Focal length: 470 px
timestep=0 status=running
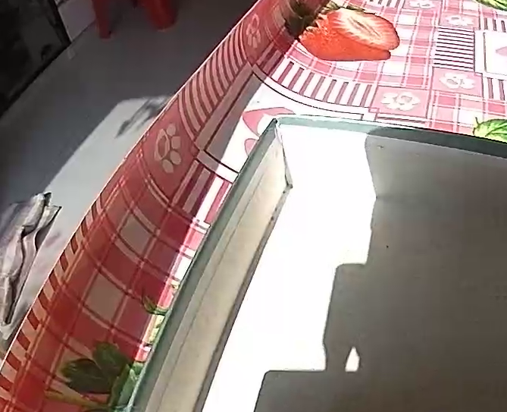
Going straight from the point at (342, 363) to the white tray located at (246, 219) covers 6 centimetres.
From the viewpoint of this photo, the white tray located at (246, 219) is 17 centimetres away.
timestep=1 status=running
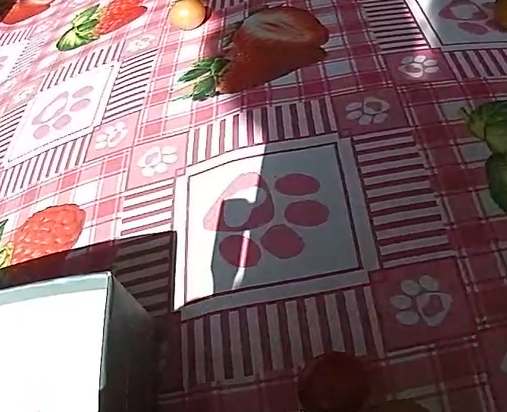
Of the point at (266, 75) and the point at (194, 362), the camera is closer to the point at (194, 362).
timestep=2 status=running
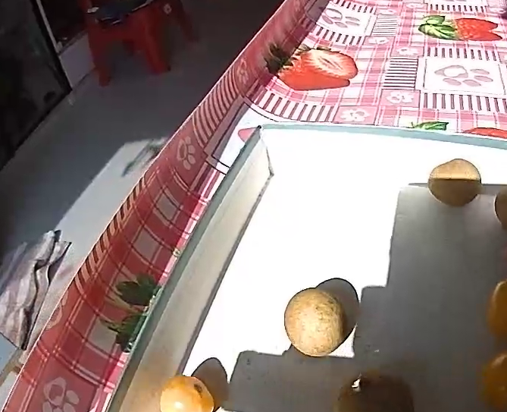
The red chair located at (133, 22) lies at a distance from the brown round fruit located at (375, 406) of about 200 centimetres.
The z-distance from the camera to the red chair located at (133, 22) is 186 centimetres.
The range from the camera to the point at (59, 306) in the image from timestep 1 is 15 centimetres.
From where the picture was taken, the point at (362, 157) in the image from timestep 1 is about 18 centimetres away.
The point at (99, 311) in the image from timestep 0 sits 15 centimetres from the camera.
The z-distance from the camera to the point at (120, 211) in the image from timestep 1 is 20 centimetres.
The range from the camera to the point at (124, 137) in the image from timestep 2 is 160 centimetres.
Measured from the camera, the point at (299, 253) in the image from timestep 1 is 16 centimetres away.
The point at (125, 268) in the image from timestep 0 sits 16 centimetres from the camera.
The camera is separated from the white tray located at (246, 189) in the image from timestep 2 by 26 centimetres.
